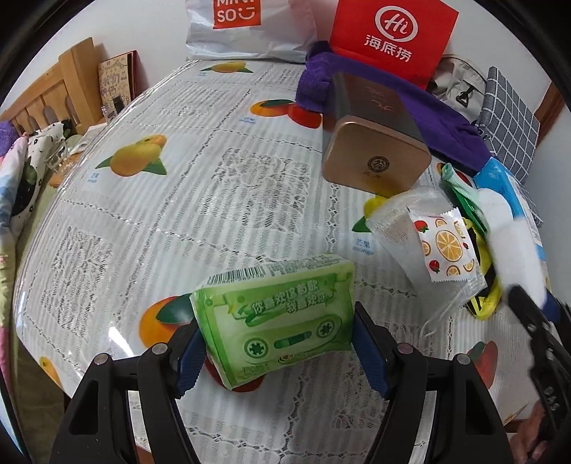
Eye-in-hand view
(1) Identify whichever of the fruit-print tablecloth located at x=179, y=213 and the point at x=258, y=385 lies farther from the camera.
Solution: The fruit-print tablecloth located at x=179, y=213 lies farther out.
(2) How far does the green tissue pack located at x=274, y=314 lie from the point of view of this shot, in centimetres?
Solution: 9 centimetres from the camera.
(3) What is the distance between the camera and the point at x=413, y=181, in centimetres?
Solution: Maybe 16 centimetres.
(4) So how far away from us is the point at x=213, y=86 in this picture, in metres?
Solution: The camera is 0.23 metres from the point at x=213, y=86.
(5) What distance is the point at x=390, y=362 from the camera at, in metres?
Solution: Around 0.07 metres.
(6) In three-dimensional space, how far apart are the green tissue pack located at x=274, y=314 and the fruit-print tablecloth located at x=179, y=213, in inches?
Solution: My estimate is 4 inches.
